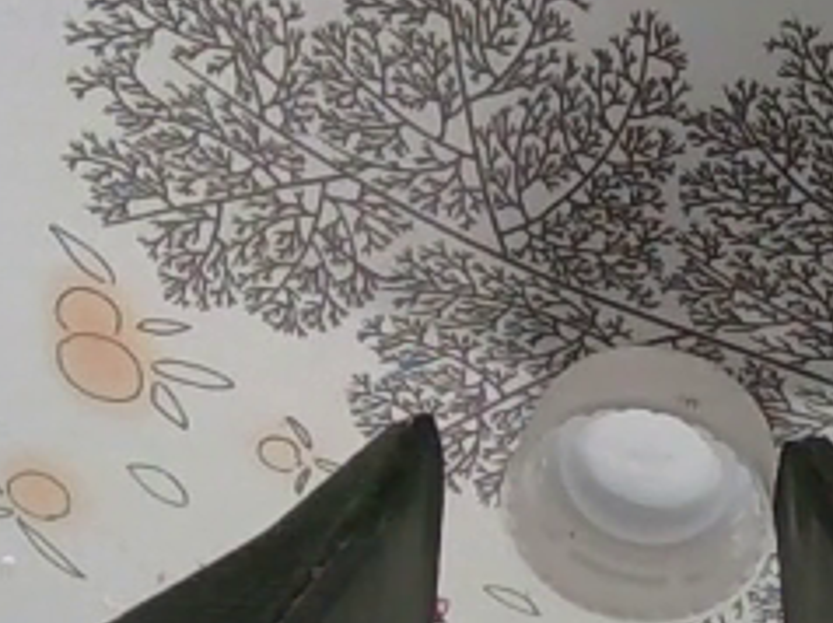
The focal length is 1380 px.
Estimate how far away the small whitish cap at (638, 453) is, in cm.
15.8
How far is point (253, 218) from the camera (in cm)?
15.9
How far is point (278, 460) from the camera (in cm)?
17.4
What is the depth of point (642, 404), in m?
0.154
